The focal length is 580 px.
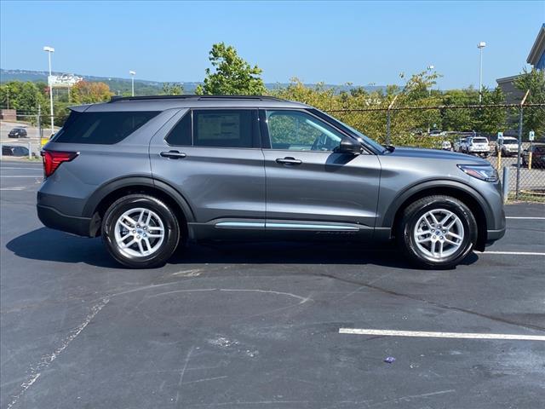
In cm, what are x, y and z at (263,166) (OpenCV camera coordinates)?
(-9, -39, 604)

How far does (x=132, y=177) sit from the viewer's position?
240 inches

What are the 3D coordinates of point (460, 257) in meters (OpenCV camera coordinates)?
(1.96, 0.56, 6.06)

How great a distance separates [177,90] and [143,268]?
1482 inches

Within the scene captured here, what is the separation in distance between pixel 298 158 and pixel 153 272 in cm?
195

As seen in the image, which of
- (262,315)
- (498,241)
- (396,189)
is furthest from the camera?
(498,241)

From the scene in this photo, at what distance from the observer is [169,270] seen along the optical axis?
6223mm

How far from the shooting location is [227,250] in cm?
707

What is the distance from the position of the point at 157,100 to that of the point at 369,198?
258 centimetres

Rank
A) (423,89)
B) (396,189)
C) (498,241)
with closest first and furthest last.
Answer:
(396,189) → (498,241) → (423,89)

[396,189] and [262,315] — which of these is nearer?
[262,315]

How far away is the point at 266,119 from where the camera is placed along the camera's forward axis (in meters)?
6.20

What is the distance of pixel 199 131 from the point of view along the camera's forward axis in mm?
6227

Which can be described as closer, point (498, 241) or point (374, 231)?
point (374, 231)

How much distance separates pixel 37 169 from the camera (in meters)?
21.8

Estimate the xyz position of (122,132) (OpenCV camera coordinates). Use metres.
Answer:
(-1.63, -0.78, 6.29)

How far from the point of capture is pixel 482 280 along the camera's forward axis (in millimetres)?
5738

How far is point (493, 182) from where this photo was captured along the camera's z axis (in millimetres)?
6102

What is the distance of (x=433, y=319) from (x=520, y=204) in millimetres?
7402

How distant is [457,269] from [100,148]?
4.03 m

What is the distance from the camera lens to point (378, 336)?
428cm

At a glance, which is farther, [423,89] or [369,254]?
[423,89]

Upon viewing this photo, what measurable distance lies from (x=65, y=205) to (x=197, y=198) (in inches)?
57.7
